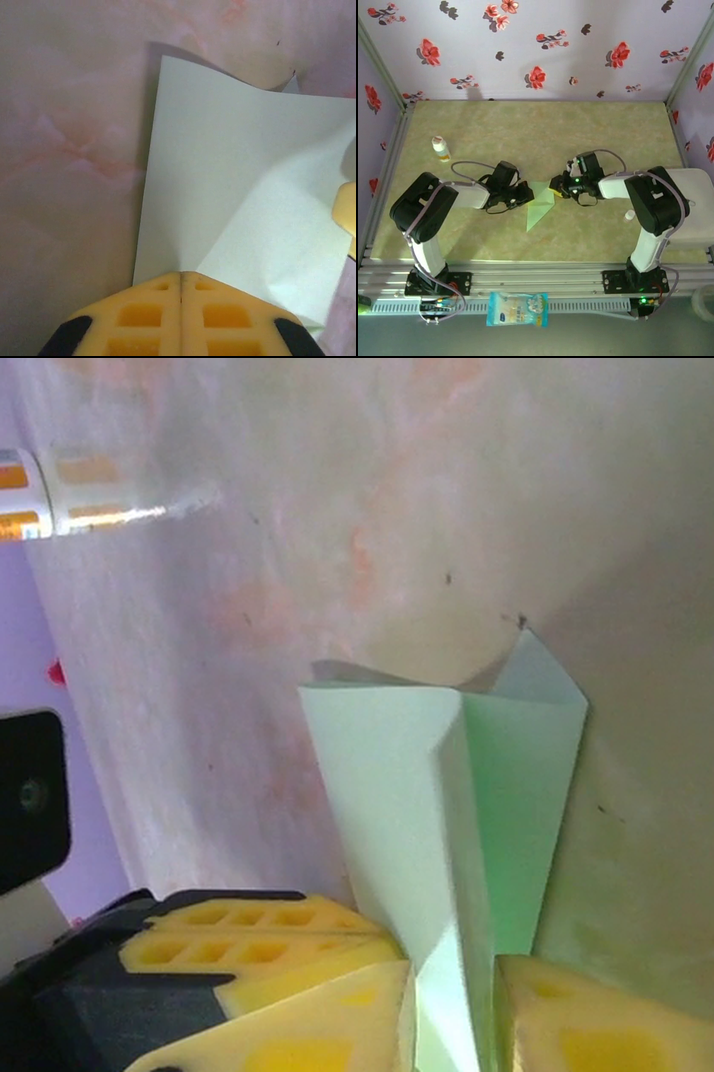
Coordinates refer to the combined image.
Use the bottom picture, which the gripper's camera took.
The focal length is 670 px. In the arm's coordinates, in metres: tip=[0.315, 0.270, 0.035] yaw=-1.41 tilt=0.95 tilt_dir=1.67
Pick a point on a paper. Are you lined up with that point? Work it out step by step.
Paper: pixel (445, 814)
Going straight down, the gripper lands at: (565, 925)
Gap right in the image: about -0.022 m
Gap up in the image: about 0.013 m
Image right, in the arm's axes = (cos(yaw), sin(yaw)) = (cos(-1.41), sin(-1.41)) = (0.160, -0.987)
Image up, in the arm's axes = (-sin(yaw), cos(yaw)) = (0.987, 0.160)
Move = gap right * image right + gap up * image up = -0.022 * (0.160, -0.987) + 0.013 * (0.987, 0.160) = (0.009, 0.024) m
Target = tip + move = (0.315, 0.270) + (0.009, 0.024) = (0.324, 0.294) m
Distance to move = sqrt(0.009^2 + 0.024^2) = 0.026 m
Lined up (within 0.02 m)? 0.026 >= 0.02, so no
